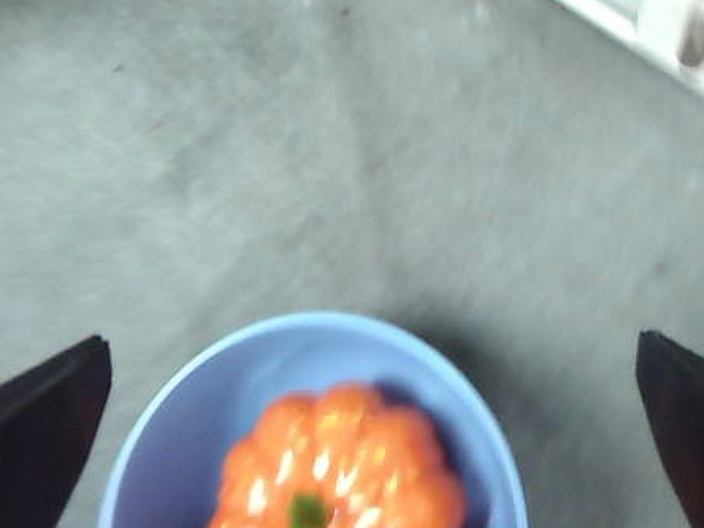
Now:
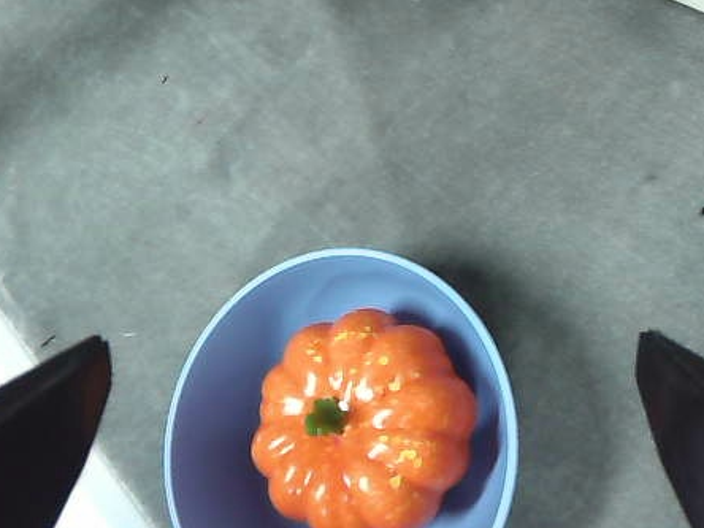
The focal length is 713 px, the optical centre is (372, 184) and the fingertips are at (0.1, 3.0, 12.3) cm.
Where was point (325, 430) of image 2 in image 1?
out of view
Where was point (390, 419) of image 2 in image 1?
[383, 521]
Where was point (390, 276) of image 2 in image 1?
[379, 345]
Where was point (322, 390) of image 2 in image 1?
[304, 480]
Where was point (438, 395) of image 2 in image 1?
[437, 497]
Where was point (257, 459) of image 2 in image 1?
out of view
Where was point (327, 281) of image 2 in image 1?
[304, 344]
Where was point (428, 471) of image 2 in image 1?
out of view
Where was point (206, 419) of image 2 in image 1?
[151, 495]
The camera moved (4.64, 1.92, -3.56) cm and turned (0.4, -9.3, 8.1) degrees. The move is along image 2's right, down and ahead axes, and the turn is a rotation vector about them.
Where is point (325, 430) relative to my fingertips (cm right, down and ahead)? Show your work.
Same point in image 1: out of view, so can't triangulate
Estimated depth ≈ 24.4 cm
Right of the camera = (x - centre x) * depth / focal length = (325 - 372) * 24.4 / 713 = -1.6 cm
Down from the camera = (y - centre y) * depth / focal length = (430 - 184) * 24.4 / 713 = 8.4 cm
Offset = (right, down, depth) - fingertips = (-1.6, 8.4, 24.4) - (0.1, 3.0, 12.3) = (-1.7, 5.4, 12.1) cm
Would the fingertips close on that exact spot? no
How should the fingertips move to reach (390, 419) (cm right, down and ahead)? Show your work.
Same point in image 1: (383, 521)
Lens distortion: small
Without the rotation = (383, 521) rotated by (-0.4, 9.3, -8.1) degrees = (549, 521)
Parallax in x = 549 - 390 = 159 px
Pixels from centre = 549 - 372 = 177 px
Depth = (focal length * move right - pixels from centre * move ahead) / parallax = (713 * 4.64 - 177 * (-3.56)) / 159 = (3308.32 - (-630.12)) / 159 = 3938.44 / 159 = 24.8 cm
Right of the camera = (x - centre x) * depth / focal length = (390 - 372) * 24.8 / 713 = 0.6 cm
Down from the camera = (y - centre y) * depth / focal length = (419 - 184) * 24.8 / 713 = 8.2 cm
Offset = (right, down, depth) - fingertips = (0.6, 8.2, 24.8) - (0.1, 3.0, 12.3) = (0.5, 5.2, 12.5) cm
Would the fingertips close on that exact spot? no
